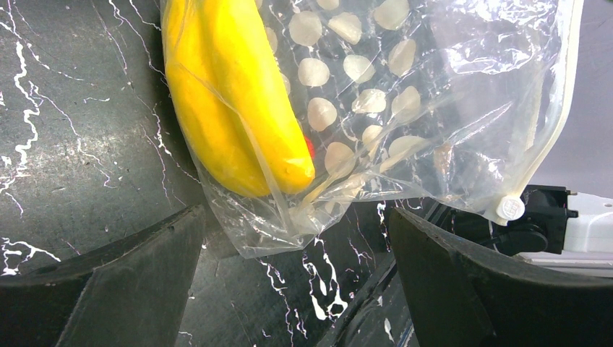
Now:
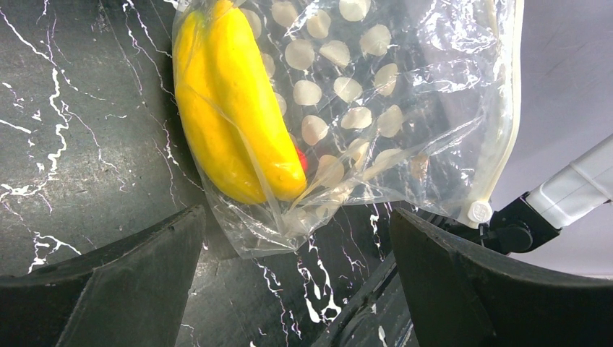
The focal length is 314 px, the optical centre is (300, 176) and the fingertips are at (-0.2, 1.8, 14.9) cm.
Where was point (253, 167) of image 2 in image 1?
[257, 159]
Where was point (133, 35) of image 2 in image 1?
[114, 3]
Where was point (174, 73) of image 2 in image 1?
[164, 48]
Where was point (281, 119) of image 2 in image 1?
[288, 104]
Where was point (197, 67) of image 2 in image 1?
[190, 42]
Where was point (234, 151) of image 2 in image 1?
[235, 140]
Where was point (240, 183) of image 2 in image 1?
[241, 176]
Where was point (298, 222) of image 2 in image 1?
[309, 221]
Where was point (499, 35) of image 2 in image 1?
[558, 2]
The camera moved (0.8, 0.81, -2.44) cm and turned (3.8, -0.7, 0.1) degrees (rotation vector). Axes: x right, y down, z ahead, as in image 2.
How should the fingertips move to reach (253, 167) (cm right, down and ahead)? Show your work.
In image 1: (257, 159)
Lens distortion: small
Without the rotation = (257, 159) rotated by (-3.8, 0.7, -0.1) degrees = (261, 180)
Shift in y = 180 - 167 = 13 px
Pixels from centre = 180 - 176 = 4 px
Depth = (focal length * move down - pixels from centre * move ahead) / shift = (314 * 0.81 - 4 * (-2.44)) / 13 = (254.34 - (-9.76)) / 13 = 264.1 / 13 = 20.3 cm
Right of the camera = (x - centre x) * depth / focal length = (253 - 300) * 20.3 / 314 = -3.0 cm
Down from the camera = (y - centre y) * depth / focal length = (167 - 176) * 20.3 / 314 = -0.6 cm
Offset = (right, down, depth) - fingertips = (-3.0, -0.6, 20.3) - (-0.2, 1.8, 14.9) = (-2.8, -2.4, 5.4) cm
Would the fingertips close on that exact spot? no
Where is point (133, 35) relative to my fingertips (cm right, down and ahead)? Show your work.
In image 1: (114, 3)
Lens distortion: small
Without the rotation = (114, 3) rotated by (-3.8, 0.7, -0.1) degrees = (125, 31)
Shift in x = 125 - 133 = -8 px, too small to triangulate
Depth by eye ~ 22.4 cm
Right of the camera ~ -12.1 cm
Down from the camera ~ -10.3 cm
Offset = (right, down, depth) - fingertips = (-12.1, -10.3, 22.4) - (-0.2, 1.8, 14.9) = (-11.9, -12.1, 7.5) cm
Would the fingertips close on that exact spot? no
